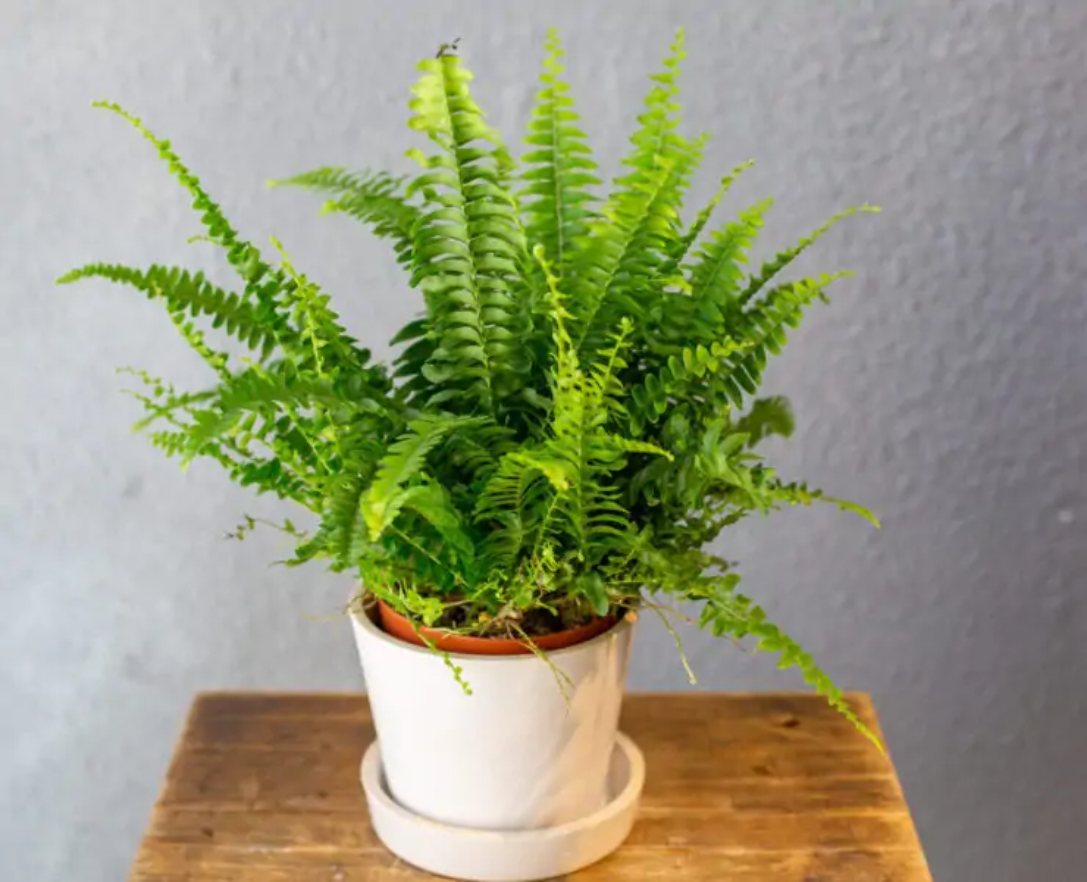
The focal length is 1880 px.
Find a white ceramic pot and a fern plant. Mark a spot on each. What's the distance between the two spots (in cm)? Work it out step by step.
White ceramic pot: at (495, 728), depth ≈ 94.7 cm
Fern plant: at (507, 374), depth ≈ 94.2 cm
Offset across the image ≈ 17.8 cm
Depth offset = 94.7 − 94.2 = 0.5 cm
Distance = √(offset across the image² + depth offset²) = √(17.8² + 0.5²) = 17.8 cm
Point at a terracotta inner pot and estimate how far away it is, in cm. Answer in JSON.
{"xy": [484, 644], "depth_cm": 94.4}
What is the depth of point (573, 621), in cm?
96.8
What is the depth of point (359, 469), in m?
0.886
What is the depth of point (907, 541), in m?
1.352
